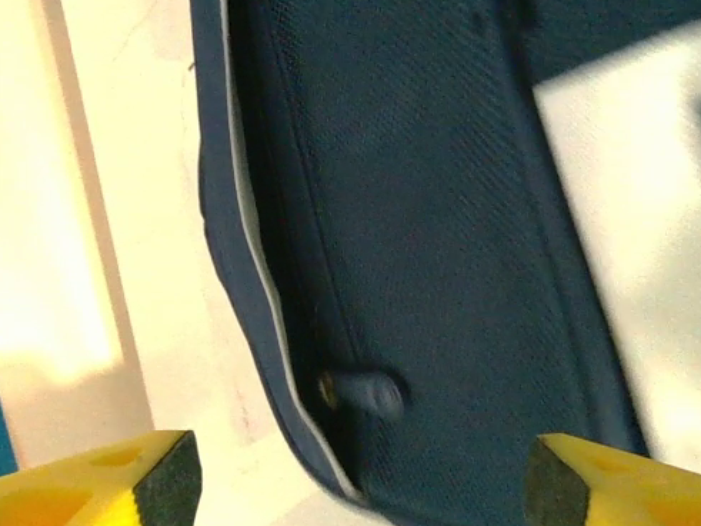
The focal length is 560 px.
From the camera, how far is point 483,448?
0.495 feet

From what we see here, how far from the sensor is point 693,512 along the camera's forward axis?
69mm

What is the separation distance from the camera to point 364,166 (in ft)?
0.529

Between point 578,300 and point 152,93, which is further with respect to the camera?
point 152,93

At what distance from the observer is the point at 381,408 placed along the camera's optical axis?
6.95 inches

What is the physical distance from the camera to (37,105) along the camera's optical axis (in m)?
0.595

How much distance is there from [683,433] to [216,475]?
1.651 ft

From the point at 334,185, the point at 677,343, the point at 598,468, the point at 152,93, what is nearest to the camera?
the point at 598,468

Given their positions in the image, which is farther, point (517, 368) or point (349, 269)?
point (349, 269)

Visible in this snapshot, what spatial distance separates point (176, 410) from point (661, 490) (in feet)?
1.848

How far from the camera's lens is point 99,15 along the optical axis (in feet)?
1.633

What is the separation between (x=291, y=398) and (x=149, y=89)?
1.200 ft

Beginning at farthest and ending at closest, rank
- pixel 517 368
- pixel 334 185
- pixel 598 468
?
pixel 334 185
pixel 517 368
pixel 598 468

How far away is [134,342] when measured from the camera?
0.651 meters

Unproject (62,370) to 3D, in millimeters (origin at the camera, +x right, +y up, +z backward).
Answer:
(-317, -118, -613)

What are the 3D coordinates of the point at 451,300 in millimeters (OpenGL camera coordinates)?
(27, -10, -147)

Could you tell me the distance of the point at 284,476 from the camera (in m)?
0.449

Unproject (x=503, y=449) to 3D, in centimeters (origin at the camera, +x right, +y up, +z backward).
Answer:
(4.0, -4.8, -14.6)

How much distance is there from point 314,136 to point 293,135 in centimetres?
1.0

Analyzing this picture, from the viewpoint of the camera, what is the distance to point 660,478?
74mm

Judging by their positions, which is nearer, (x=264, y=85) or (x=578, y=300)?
(x=578, y=300)

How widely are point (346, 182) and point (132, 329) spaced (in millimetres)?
504

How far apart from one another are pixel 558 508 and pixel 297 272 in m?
0.128
